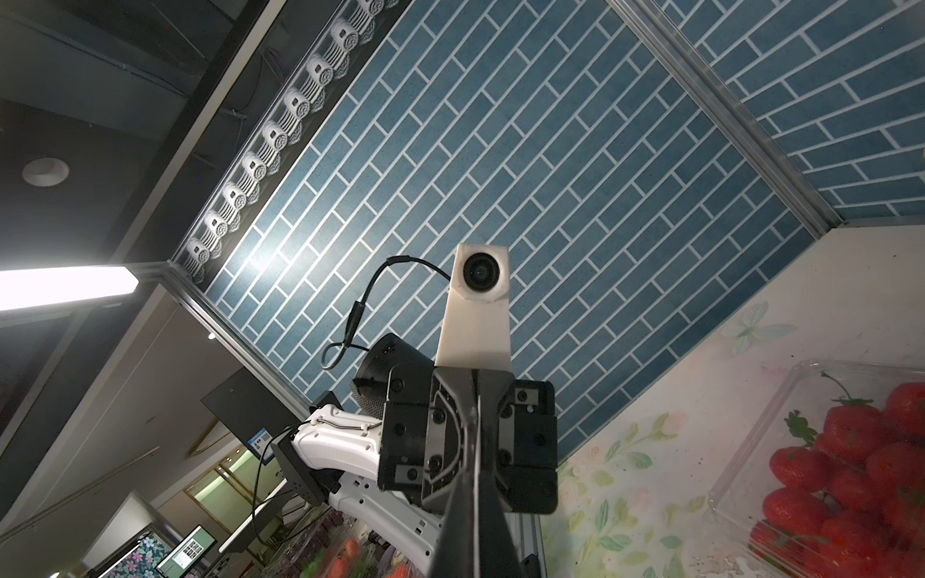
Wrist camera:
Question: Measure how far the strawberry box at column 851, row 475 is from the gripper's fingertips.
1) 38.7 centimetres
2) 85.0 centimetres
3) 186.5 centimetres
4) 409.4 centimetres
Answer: 1

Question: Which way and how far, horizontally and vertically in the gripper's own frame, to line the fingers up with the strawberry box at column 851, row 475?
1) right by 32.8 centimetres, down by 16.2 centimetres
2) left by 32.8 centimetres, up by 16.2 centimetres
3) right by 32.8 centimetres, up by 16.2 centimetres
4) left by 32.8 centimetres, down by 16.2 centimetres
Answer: 1

